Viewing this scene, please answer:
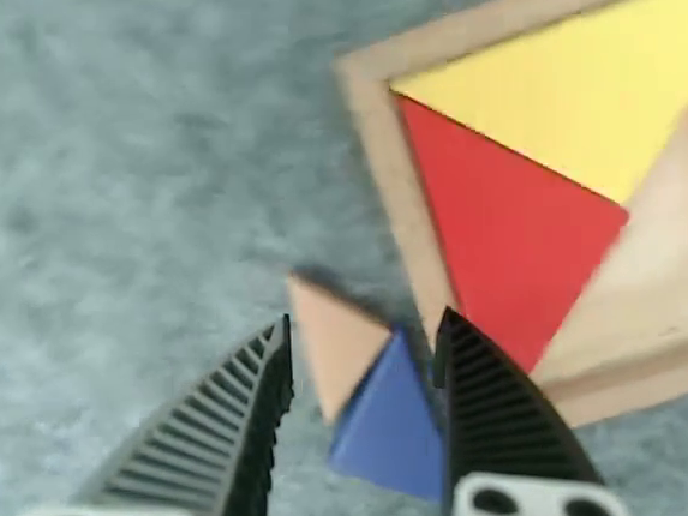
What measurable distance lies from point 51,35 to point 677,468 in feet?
0.686

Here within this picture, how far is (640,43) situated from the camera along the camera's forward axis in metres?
0.120

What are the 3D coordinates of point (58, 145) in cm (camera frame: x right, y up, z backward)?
(-7.4, 2.9, -14.2)

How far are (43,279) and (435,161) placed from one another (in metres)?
0.111

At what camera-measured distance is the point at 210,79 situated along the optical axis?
13.5cm

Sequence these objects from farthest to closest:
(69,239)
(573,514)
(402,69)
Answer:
(69,239) > (402,69) > (573,514)

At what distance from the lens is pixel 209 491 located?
7.7cm

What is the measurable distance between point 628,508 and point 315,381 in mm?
106

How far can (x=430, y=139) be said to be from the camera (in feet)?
0.419

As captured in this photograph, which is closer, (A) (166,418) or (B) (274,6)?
(A) (166,418)

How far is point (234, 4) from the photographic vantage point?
13.0 centimetres

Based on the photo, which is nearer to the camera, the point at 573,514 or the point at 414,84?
the point at 573,514

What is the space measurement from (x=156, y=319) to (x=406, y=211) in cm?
7.7

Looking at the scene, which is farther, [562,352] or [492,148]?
[562,352]

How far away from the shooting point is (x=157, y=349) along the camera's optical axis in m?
0.157

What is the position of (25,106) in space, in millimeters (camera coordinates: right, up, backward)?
(-81, 39, -140)

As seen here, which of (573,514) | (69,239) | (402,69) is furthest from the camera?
(69,239)

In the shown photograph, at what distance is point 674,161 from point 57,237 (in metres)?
0.159

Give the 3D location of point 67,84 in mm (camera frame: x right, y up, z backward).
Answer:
(-69, 44, -138)

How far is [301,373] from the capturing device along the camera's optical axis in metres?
0.157

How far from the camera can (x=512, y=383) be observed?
0.099 meters

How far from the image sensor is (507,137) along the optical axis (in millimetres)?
126

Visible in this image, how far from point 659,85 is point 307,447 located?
0.132 meters
